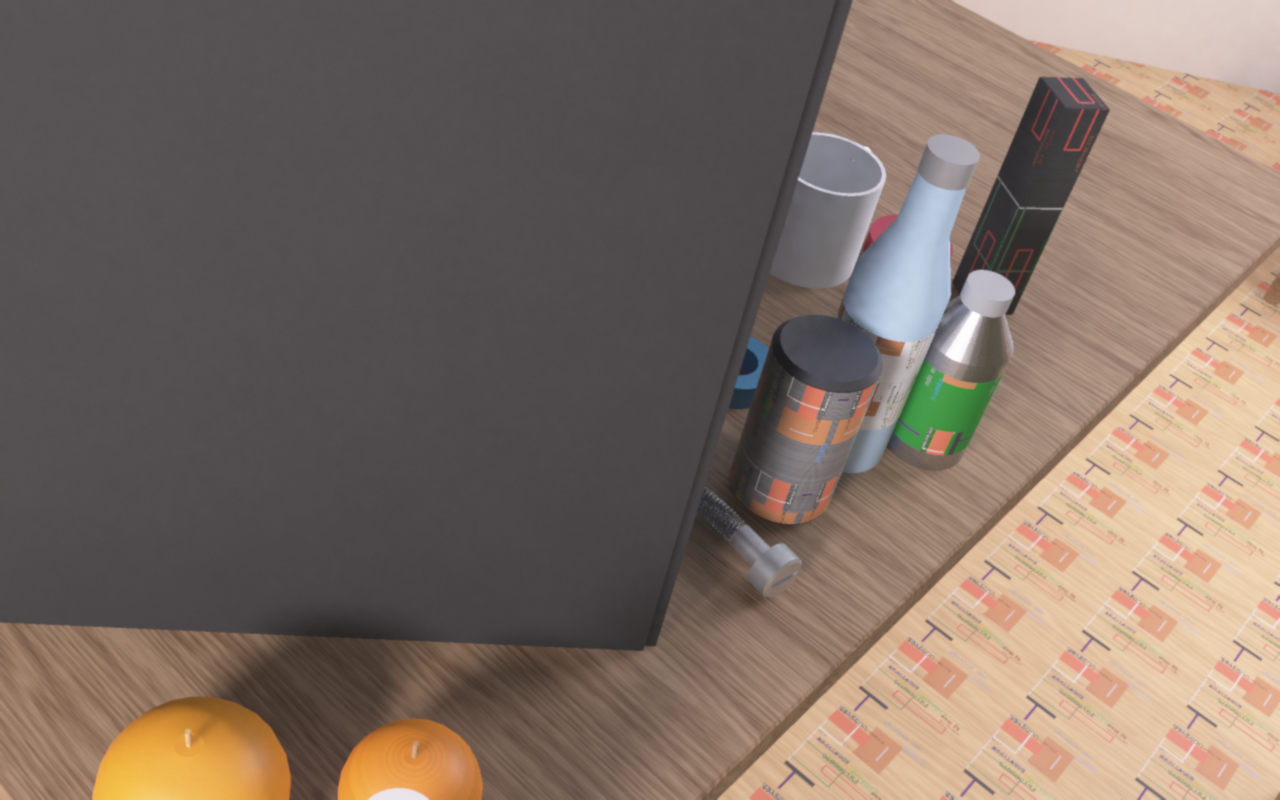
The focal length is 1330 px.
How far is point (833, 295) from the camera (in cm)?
101.0
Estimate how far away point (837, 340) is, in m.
0.772
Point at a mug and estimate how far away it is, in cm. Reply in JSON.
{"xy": [828, 216], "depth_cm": 96.6}
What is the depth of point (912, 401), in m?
0.861
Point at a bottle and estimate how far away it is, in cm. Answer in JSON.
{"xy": [906, 287], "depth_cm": 77.2}
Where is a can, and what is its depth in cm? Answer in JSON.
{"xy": [804, 418], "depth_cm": 76.2}
